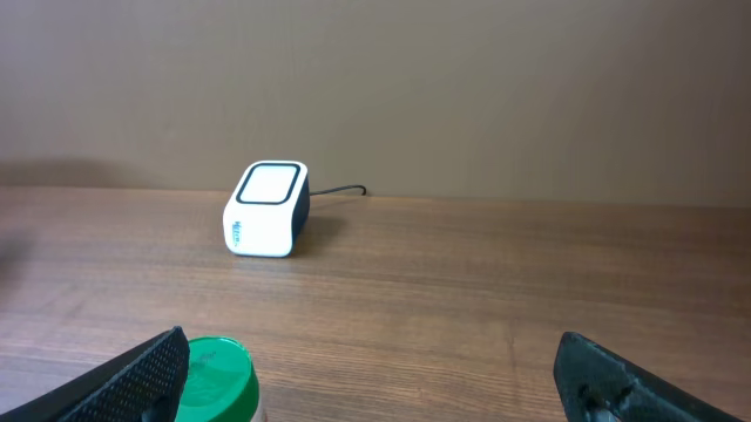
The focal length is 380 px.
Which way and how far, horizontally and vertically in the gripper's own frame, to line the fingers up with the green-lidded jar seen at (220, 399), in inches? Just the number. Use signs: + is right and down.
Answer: [-3.2, 4.1]
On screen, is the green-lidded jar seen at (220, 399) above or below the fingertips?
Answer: below
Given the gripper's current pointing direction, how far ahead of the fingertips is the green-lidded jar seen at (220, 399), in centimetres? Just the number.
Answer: 7.0
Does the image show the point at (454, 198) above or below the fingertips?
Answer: above
